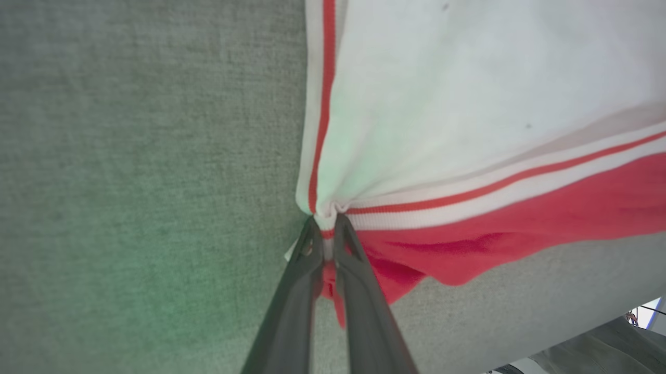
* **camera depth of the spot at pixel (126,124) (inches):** 2.5
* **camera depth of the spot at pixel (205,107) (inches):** 2.7
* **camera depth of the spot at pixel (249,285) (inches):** 3.7
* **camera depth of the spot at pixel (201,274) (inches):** 3.4
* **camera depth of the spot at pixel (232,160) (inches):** 3.0
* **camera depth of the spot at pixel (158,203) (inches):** 2.8
